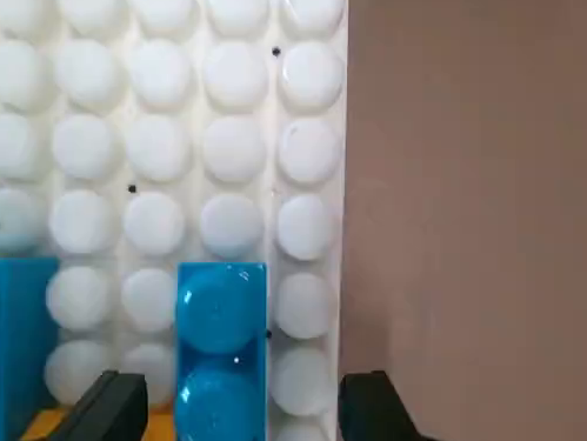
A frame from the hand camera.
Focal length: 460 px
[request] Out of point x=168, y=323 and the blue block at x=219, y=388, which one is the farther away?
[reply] I'd go with point x=168, y=323.
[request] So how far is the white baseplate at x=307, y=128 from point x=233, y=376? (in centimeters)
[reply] About 10 centimeters, straight-line.
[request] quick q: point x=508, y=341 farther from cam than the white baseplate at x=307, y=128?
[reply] Yep.
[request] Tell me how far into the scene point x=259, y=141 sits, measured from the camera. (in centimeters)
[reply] Estimated at 19 centimeters.
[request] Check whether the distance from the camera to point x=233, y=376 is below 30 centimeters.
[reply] Yep.
